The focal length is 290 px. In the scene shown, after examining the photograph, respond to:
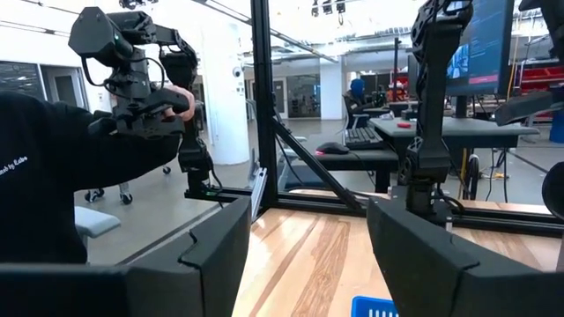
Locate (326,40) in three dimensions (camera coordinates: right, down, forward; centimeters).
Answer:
(78.1, -208.2, 500.9)

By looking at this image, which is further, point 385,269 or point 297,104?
point 297,104

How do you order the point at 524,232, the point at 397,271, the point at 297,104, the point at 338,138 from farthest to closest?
1. the point at 297,104
2. the point at 338,138
3. the point at 524,232
4. the point at 397,271

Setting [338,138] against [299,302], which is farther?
[338,138]

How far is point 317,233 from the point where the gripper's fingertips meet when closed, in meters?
0.519

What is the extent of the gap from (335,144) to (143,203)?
278.4 cm

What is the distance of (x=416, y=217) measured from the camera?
0.084 meters

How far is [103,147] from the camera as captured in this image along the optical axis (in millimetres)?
530

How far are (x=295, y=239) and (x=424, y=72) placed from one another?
41.2 cm

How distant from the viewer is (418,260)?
7.2cm

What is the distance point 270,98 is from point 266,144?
116 mm

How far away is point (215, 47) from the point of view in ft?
12.641

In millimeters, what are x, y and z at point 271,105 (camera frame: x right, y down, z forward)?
(-25, -132, 699)

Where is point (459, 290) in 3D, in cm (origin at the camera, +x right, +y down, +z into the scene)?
(3.6, 2.7, 5.8)

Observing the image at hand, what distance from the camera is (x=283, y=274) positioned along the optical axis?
47.2 centimetres

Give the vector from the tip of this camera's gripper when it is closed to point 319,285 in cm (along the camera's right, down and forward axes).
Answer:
(4.7, 17.7, 33.1)

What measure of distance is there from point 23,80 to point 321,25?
4.903m

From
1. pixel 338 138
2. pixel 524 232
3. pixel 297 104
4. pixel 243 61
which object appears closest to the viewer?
pixel 524 232

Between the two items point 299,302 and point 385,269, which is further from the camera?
point 299,302

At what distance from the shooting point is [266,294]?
426 mm

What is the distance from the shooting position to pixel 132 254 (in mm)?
2153

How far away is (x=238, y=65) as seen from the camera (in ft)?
13.152

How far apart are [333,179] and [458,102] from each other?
1.082 meters

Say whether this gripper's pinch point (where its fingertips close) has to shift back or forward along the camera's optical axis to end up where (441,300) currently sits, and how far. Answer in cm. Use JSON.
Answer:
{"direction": "back", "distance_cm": 4.6}

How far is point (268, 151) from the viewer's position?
2.376ft

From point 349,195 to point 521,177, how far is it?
3744 mm

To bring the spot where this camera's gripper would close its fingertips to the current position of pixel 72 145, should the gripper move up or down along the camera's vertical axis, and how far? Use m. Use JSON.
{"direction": "up", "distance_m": 0.043}
